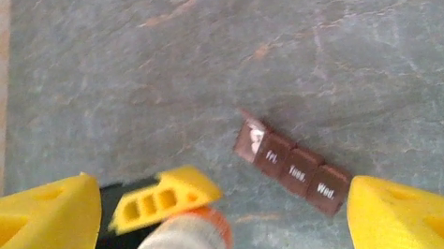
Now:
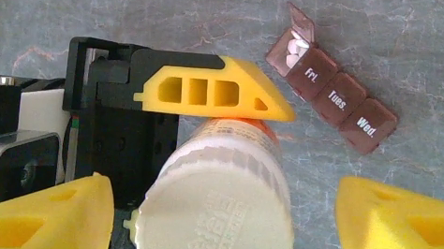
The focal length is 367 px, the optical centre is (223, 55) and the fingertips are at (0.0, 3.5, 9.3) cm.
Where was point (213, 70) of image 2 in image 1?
[154, 186]
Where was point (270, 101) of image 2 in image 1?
[198, 192]
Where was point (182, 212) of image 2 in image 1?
out of view
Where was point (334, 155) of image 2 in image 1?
[314, 222]
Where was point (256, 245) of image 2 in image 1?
out of view
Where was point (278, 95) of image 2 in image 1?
[208, 185]
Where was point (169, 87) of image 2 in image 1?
[129, 209]
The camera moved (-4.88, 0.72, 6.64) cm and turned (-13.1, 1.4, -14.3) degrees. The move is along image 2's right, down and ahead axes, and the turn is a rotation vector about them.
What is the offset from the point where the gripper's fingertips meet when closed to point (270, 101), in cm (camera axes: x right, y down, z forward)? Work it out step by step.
Match in image 1: (198, 192)
Lens distortion: small
Corrected for the turn = (198, 192) rotated by (13.1, -1.4, 14.3) degrees = (169, 93)
Shift in x = 169 - 270 = -101 px
Pixels from centre = 169 - 223 = -54 px
Depth = (focal length × move right - pixels from centre × move ahead) / shift = (367 × (-4.88) - (-54) × 6.64) / (-101) = (-1790.96 - (-358.56)) / (-101) = -1432.4 / (-101) = 14.2 cm
Right of the camera = (x - centre x) × depth / focal length = (270 - 223) × 14.2 / 367 = 1.8 cm
Down from the camera = (y - centre y) × depth / focal length = (101 - 55) × 14.2 / 367 = 1.8 cm
Offset = (right, down, depth) - fingertips = (1.8, 1.8, 14.2) - (0.0, 3.5, 9.3) = (1.8, -1.7, 4.9) cm
Would closing now pinch that exact spot? no
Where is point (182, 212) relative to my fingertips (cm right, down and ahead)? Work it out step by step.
Match in image 1: out of view, so can't triangulate
Depth by eye ≈ 8.9 cm
Right of the camera = (x - centre x) × depth / focal length = (182 - 223) × 8.9 / 367 = -1.0 cm
Down from the camera = (y - centre y) × depth / focal length = (212 - 55) × 8.9 / 367 = 3.8 cm
Offset = (right, down, depth) - fingertips = (-1.0, 3.8, 8.9) - (0.0, 3.5, 9.3) = (-1.0, 0.3, -0.4) cm
Would closing now pinch that exact spot? yes
